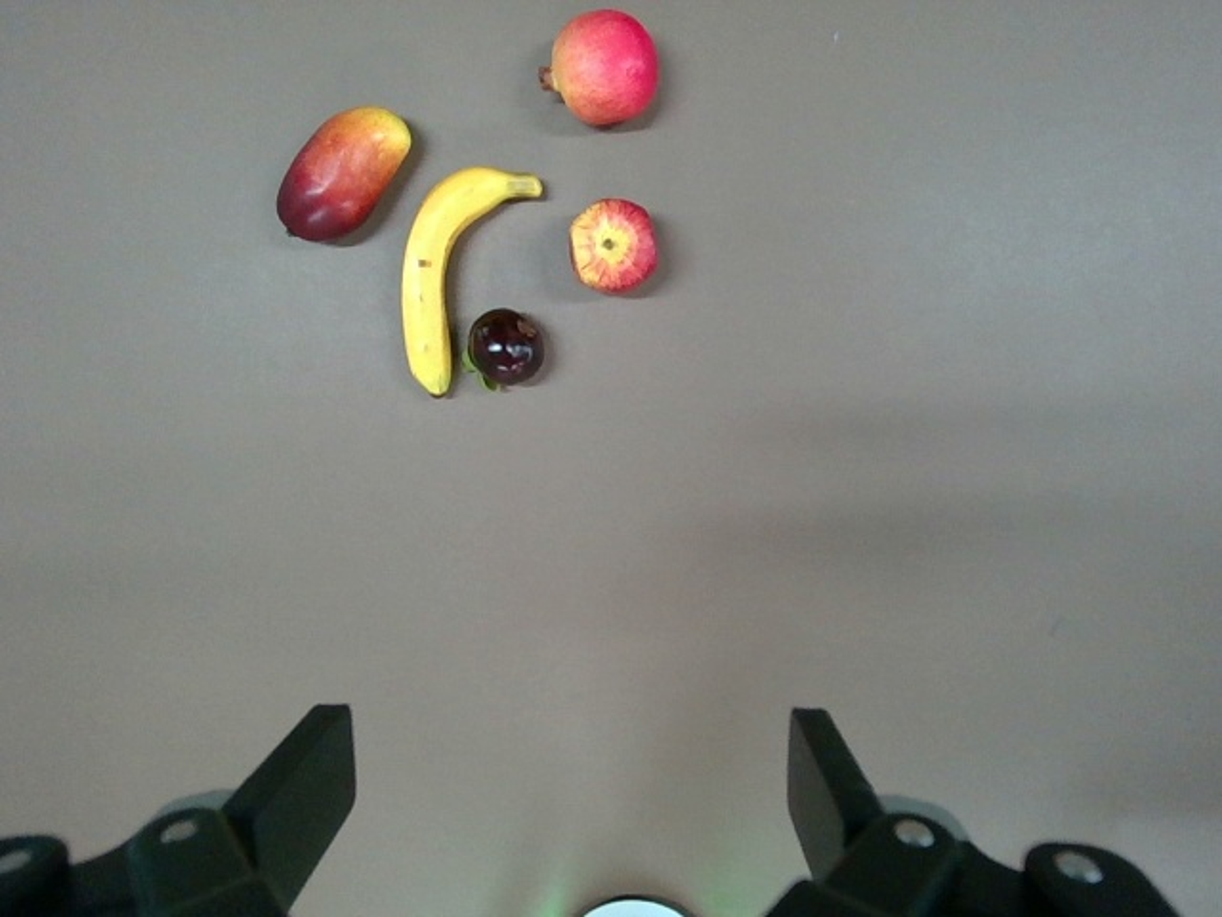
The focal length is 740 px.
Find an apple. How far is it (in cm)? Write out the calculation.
Pixel: (611, 245)
Edges: (613, 199), (613, 293)
Apparent size = 293 - 199 = 94 px
Physical size: about 6.8 cm
Distance = focal length * physical size / apparent size = 740 * 6.8 / 94 = 53.5 cm
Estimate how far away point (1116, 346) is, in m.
0.603
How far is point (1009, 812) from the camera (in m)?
0.683
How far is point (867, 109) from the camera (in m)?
0.579
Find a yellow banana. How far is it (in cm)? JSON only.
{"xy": [442, 266], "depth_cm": 58.2}
